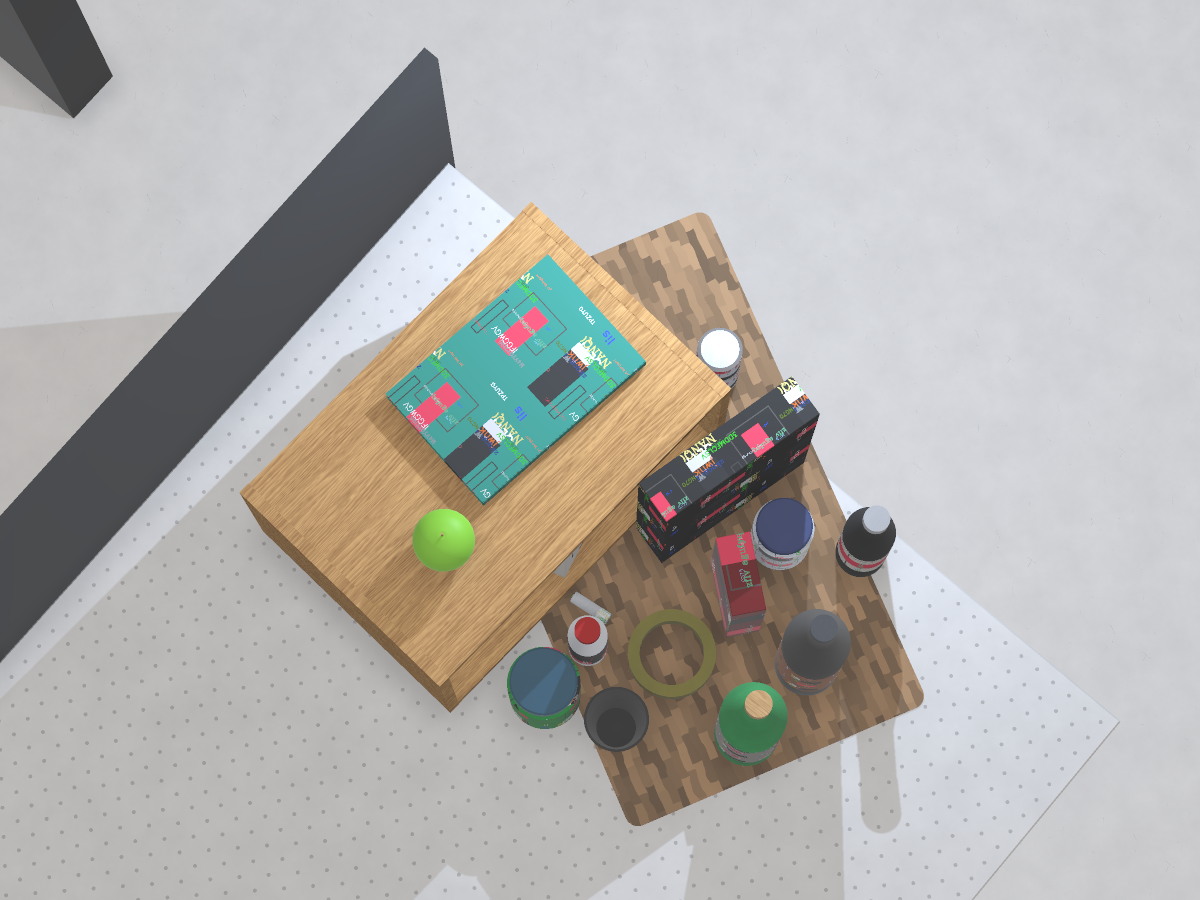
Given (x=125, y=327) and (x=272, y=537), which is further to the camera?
(x=125, y=327)

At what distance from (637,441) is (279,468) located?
1.315ft

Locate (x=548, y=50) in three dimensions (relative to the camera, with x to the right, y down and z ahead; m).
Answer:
(-0.075, -0.582, 4.636)

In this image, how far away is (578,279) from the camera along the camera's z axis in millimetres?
3593

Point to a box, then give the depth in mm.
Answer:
(725, 469), 3516 mm

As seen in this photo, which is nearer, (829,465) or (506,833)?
(506,833)

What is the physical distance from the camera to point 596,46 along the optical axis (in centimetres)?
463.7

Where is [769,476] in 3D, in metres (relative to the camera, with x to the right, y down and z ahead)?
(0.198, 0.031, 3.718)

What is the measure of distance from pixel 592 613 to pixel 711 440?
34.0 centimetres

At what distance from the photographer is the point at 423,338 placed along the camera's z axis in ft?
11.74

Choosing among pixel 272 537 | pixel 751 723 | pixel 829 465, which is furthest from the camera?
pixel 829 465

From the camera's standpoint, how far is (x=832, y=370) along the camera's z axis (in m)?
4.54

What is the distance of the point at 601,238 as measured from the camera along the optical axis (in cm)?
458.0

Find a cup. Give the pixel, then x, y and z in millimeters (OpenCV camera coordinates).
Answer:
[616, 719], at (19, 317, 3745)

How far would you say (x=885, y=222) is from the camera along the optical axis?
4.58 meters

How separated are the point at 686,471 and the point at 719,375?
0.761 ft

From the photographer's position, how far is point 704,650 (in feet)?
12.27

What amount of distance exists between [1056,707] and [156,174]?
5.292 ft

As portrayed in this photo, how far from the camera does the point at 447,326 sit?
3582 mm
